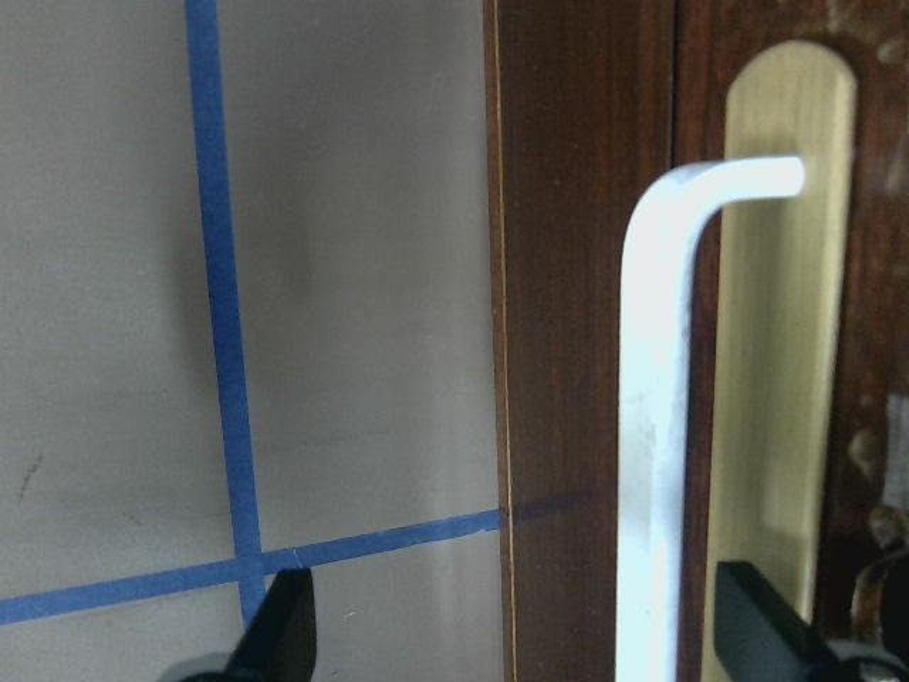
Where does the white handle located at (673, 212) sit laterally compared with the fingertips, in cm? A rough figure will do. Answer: About 3 centimetres right, I think.
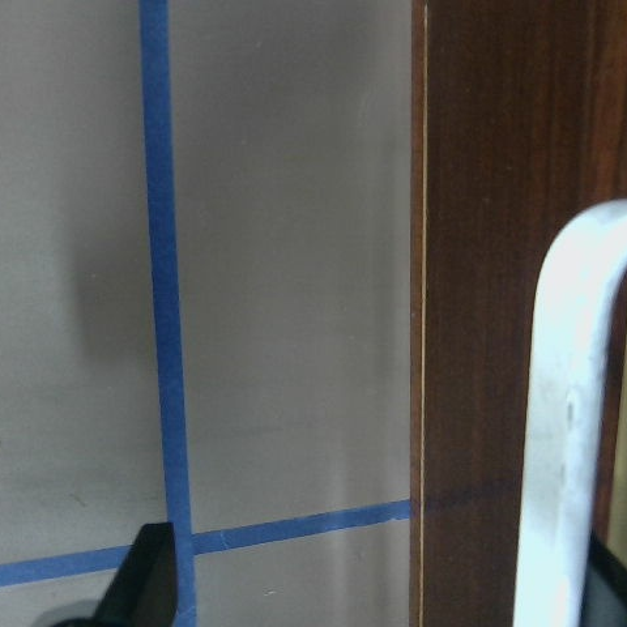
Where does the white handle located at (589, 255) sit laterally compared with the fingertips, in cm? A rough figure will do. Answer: About 5 centimetres right, I think.
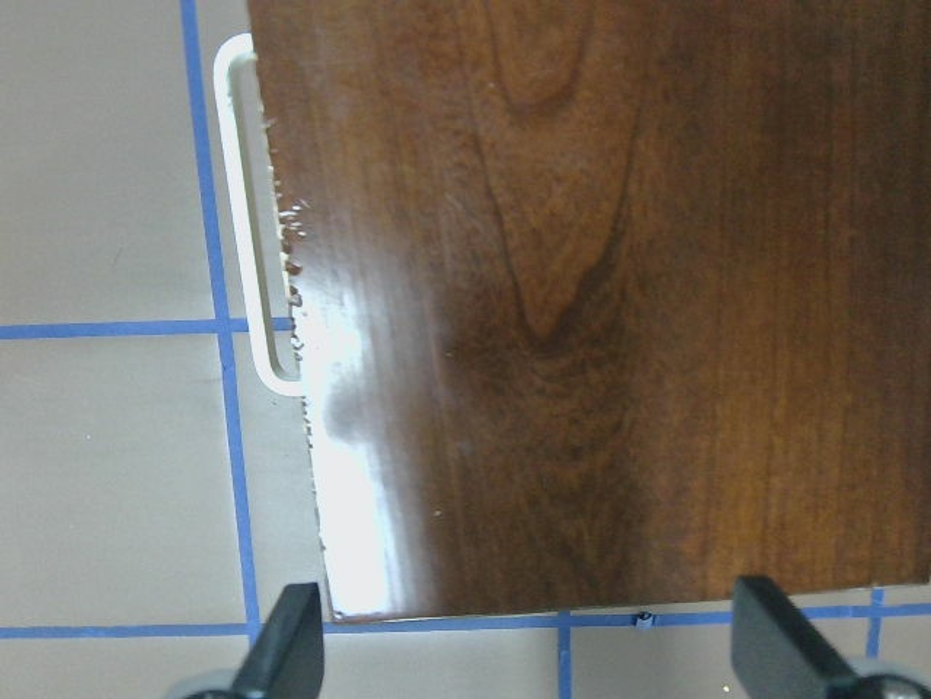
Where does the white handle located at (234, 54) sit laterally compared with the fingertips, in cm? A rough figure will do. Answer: About 12 centimetres left, I think.
